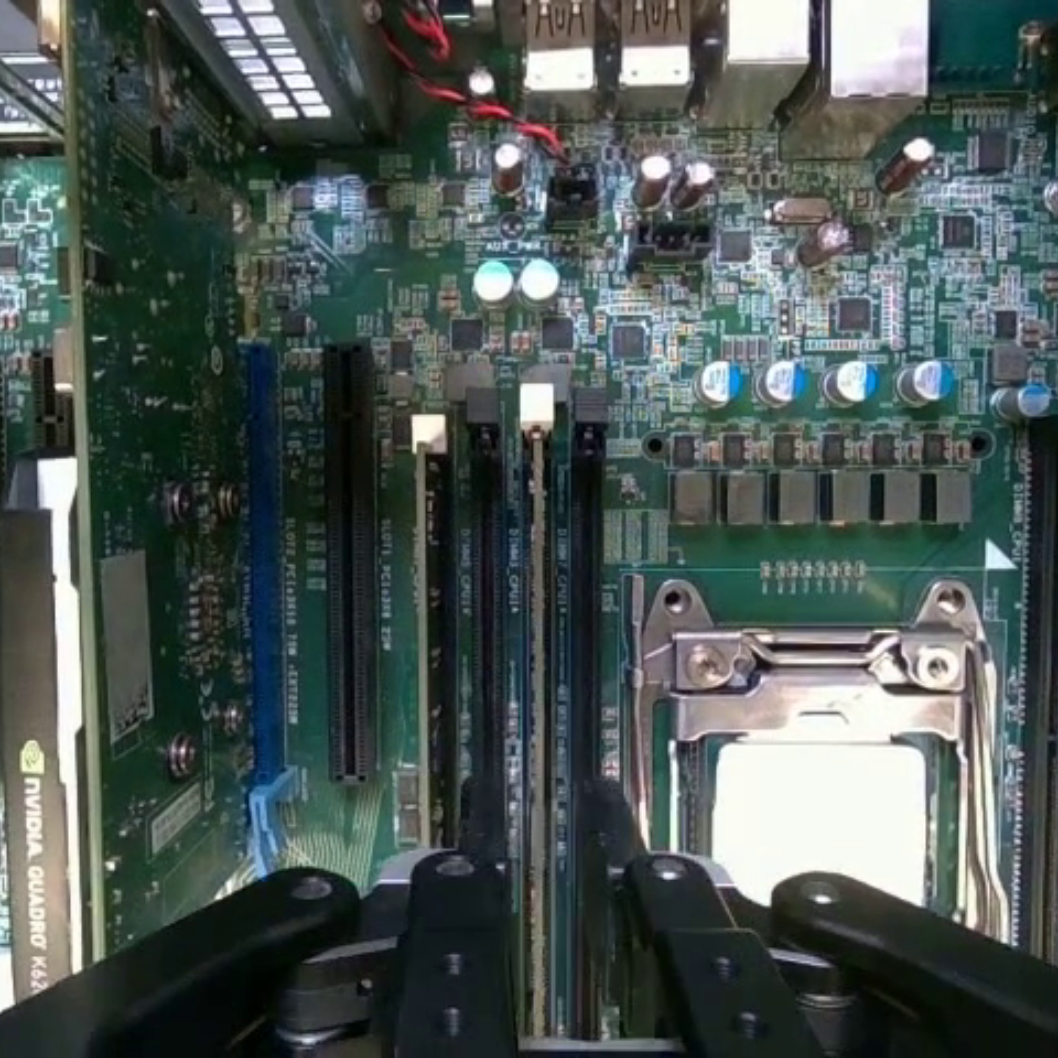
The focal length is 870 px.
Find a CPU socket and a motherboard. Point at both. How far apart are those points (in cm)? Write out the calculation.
CPU socket: at (810, 750), depth ~ 17.6 cm
Motherboard: at (832, 309), depth ~ 17.8 cm
Difference across the image ~ 9.1 cm
Depth difference = 17.8 - 17.6 = 0.2 cm
Distance = sqrt(difference across the image**2 + depth difference**2) = sqrt(9.1**2 + 0.2**2) = 9.1 cm
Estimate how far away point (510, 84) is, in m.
0.173
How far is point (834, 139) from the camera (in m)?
0.168
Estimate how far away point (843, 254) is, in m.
0.177
